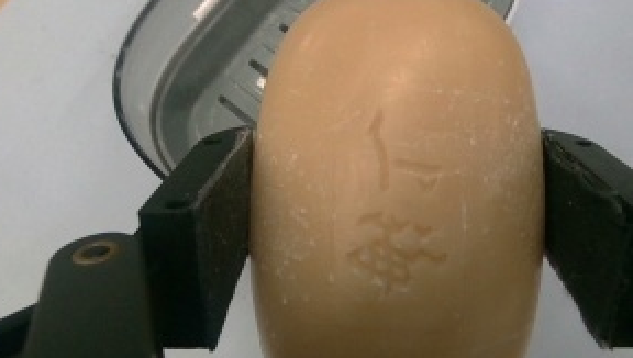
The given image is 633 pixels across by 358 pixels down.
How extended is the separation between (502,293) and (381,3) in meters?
0.06

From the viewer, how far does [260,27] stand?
0.567ft

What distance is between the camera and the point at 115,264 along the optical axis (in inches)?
2.85

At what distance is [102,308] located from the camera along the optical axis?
0.06m

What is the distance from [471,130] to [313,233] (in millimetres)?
32

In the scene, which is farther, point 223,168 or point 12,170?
point 12,170

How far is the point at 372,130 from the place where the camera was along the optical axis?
78 millimetres

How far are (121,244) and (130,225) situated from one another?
128 millimetres

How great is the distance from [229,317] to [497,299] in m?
0.13

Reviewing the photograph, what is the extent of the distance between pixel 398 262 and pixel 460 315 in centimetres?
1.4

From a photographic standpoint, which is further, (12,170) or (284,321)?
(12,170)

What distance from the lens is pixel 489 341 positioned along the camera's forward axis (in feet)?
0.26

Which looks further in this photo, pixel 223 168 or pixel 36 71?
pixel 36 71

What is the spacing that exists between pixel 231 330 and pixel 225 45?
10.6 centimetres

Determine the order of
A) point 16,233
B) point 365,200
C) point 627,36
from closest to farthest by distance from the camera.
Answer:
point 365,200 → point 627,36 → point 16,233

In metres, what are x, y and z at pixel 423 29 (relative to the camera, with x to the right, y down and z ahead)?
(0.019, -0.026, 0.082)

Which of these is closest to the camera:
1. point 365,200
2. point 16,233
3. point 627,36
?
point 365,200

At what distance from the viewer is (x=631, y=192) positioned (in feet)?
0.23

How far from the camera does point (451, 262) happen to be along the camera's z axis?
76mm

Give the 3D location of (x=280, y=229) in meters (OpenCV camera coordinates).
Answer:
(-0.006, 0.009, 0.084)

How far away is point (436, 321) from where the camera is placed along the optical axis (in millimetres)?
77

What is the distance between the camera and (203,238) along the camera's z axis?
0.248 ft

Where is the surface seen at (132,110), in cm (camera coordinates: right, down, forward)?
(-5.8, -2.2, 15.8)
